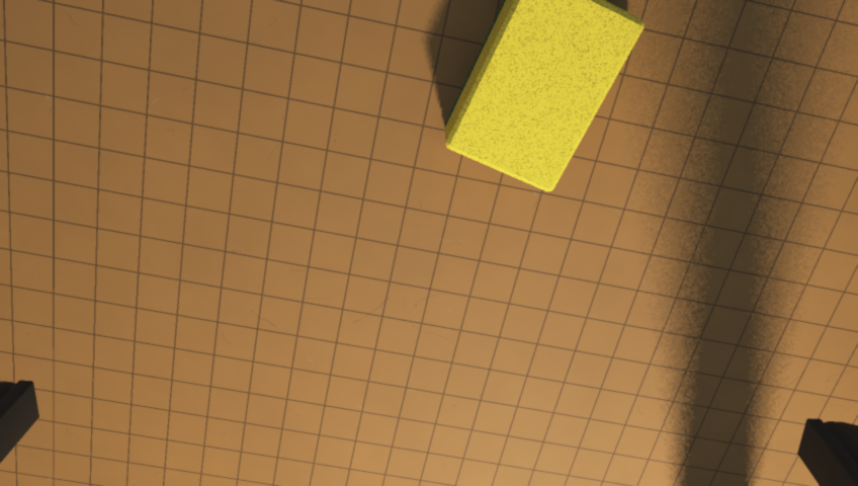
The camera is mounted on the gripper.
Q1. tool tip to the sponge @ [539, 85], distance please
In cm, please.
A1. 28.5

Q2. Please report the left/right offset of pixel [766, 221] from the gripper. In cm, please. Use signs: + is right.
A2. 18.3

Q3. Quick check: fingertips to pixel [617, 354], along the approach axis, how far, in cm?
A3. 32.6

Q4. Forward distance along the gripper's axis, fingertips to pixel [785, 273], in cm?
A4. 32.5

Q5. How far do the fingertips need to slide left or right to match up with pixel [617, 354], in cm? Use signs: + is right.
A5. 11.0

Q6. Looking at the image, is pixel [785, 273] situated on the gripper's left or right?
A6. right

